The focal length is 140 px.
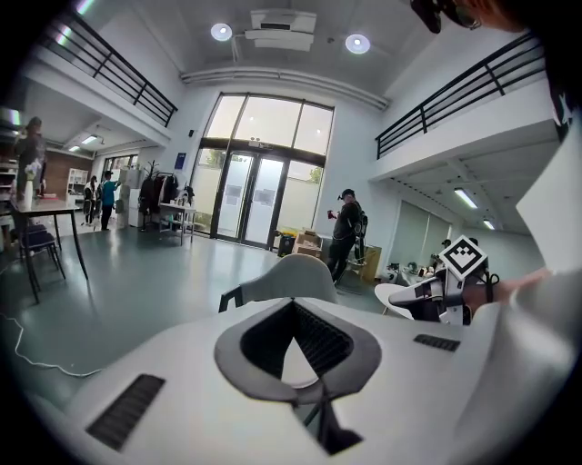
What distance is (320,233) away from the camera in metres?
3.20

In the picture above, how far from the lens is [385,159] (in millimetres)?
2479

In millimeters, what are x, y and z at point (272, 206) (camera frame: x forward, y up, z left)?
(3390, 644, 454)

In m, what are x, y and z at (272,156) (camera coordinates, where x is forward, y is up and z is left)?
(3.220, 1.929, 0.459)

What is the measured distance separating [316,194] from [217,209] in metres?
2.57

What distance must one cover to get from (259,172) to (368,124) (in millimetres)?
3321

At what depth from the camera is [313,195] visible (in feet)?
11.10

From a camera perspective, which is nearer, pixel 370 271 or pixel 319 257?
pixel 319 257

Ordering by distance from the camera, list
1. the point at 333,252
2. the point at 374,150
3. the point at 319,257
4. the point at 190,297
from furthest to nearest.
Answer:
the point at 374,150 > the point at 319,257 > the point at 333,252 > the point at 190,297

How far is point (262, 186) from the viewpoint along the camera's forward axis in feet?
10.93

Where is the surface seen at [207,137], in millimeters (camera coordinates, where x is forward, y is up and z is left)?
(3032, 2644, 2299)

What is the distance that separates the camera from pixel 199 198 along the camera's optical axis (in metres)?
3.25

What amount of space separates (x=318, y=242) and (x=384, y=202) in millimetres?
2164

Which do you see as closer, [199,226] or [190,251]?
[190,251]

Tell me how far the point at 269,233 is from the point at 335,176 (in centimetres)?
214.9

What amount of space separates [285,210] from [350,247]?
1874mm

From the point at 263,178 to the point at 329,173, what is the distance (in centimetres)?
164.9

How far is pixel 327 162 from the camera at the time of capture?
3060 millimetres

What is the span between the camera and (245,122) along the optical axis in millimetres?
3086

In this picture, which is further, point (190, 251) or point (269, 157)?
point (269, 157)

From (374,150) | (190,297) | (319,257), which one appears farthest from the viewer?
(374,150)

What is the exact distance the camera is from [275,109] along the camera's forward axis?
307.3cm

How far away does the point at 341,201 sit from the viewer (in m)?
3.15
